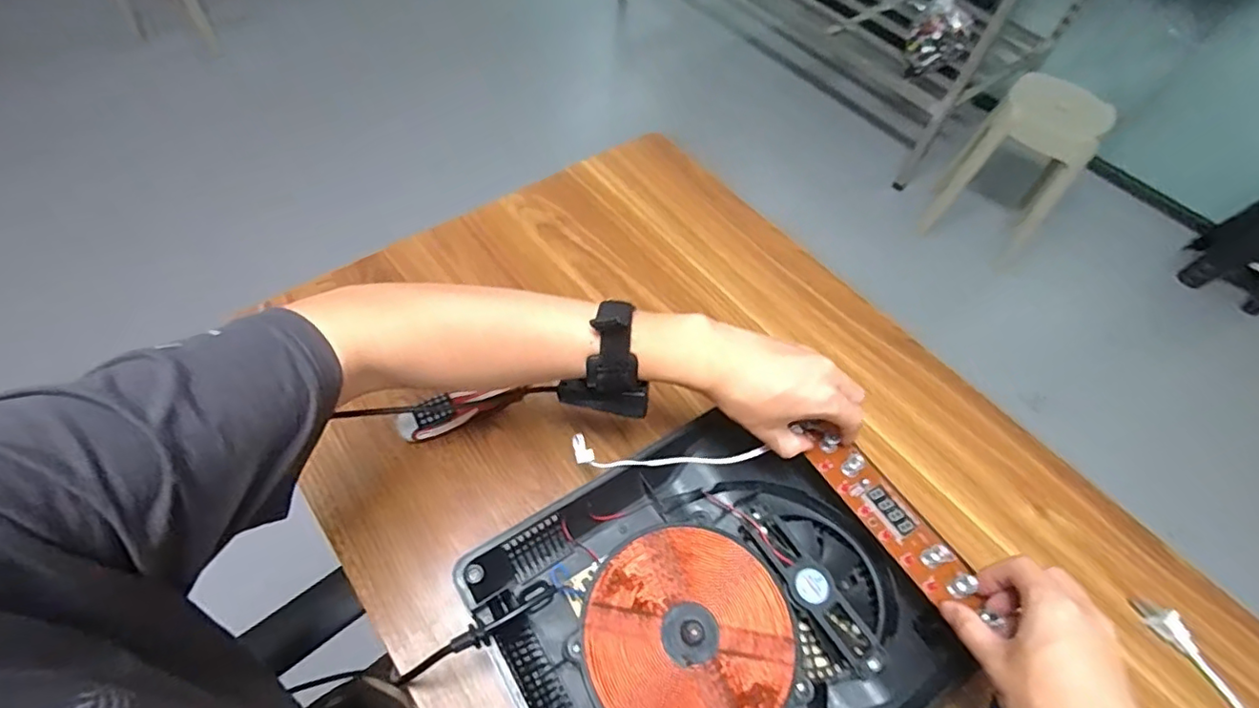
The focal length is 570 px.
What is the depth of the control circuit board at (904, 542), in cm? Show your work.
Edge pixels: (811, 423), (996, 631)
Actual size ≈ 21.5 cm
Size in pixels = sqrt((996 - 811)^2 + (631 - 423)^2) = 278 px
Depth = focal length * actual size / size in pixels = 570 * 21.5 / 278 = 44.1 cm
